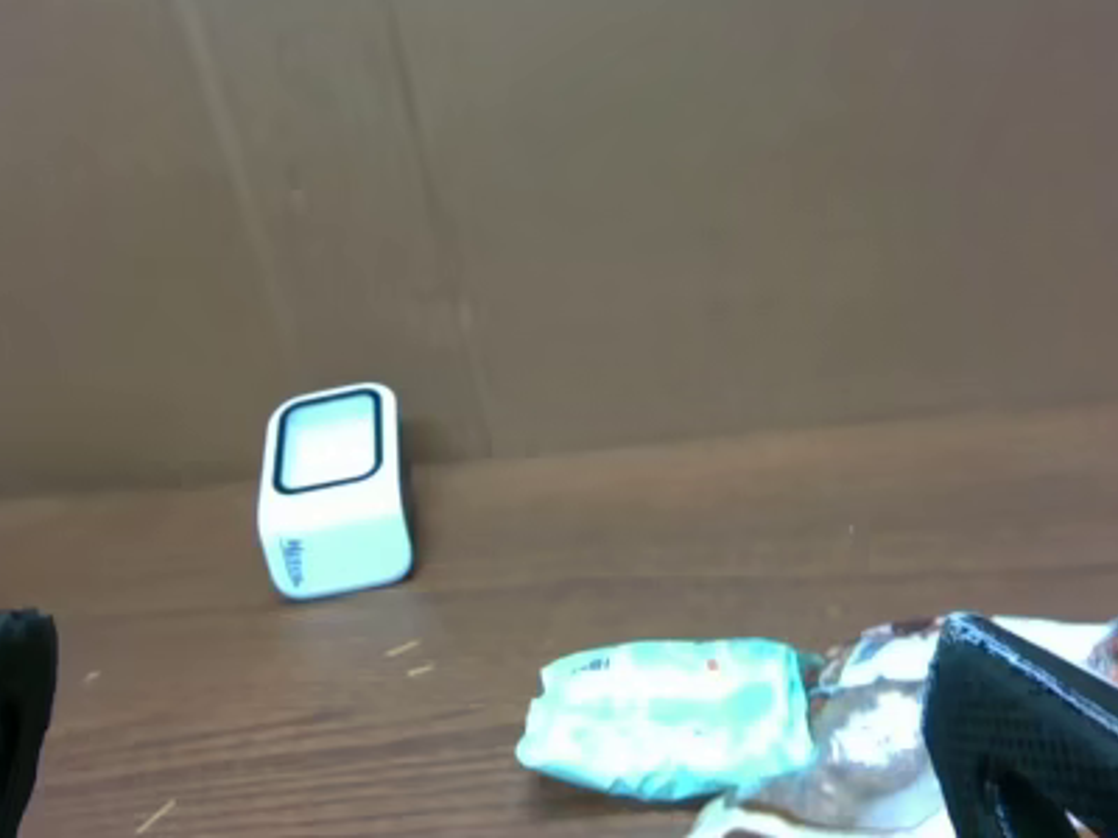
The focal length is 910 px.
In the actual world, the scanner seen at [336, 490] is how far from the teal packet seen at [674, 710]?
A) 15.4 in B) 10.0 in
B
I need the width of the scanner.
A) 5.6 in B) 2.4 in C) 3.6 in
C
Compare the scanner with the teal packet: which one is closer to the camera?
A) the teal packet B) the scanner
A
how long is the scanner
A) 5.5 in B) 2.5 in
A
